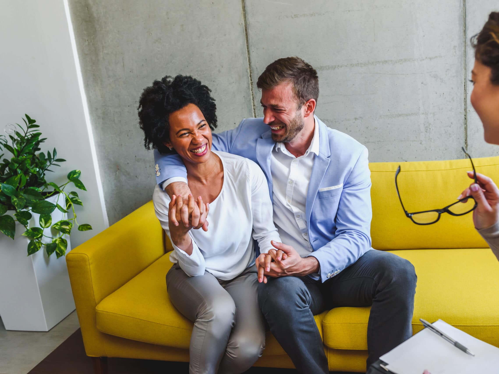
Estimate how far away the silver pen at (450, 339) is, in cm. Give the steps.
Opposite edges: (419, 319), (474, 355)
Physical size across the line of sight ≈ 17.4 cm
Size in pixels = √((474 − 419)² + (355 − 319)²) = 66 px
Focal length ≈ 430 px
Distance from the camera = focal length × physical size / size in pixels = 430 × 17.4 / 66 = 113.4 cm
